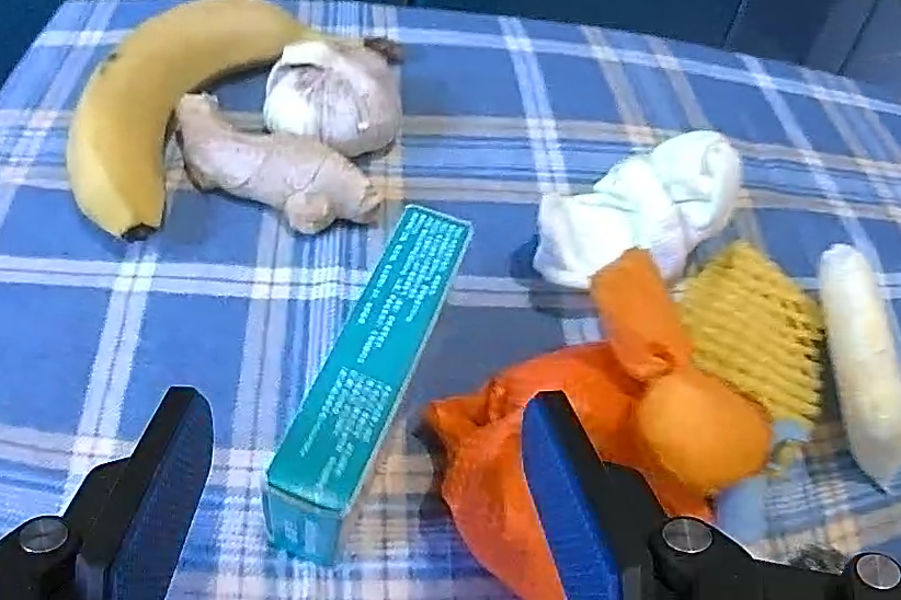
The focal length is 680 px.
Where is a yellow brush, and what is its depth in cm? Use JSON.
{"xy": [755, 333], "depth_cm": 20.2}
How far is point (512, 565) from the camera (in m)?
0.141
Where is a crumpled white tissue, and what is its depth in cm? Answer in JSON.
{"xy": [641, 202], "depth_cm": 21.2}
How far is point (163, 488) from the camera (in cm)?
9.0
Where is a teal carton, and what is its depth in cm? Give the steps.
Location: (372, 370)
Edge pixels: (321, 365), (404, 399)
Size in pixels = √((404 - 321)² + (399 - 365)²) = 90 px
True size ≈ 2.0 cm
Depth = focal length · true size / size in pixels = 680 · 2.0 / 90 = 15.1 cm
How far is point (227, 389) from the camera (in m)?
0.198
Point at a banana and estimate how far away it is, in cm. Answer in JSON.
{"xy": [137, 104], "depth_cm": 24.1}
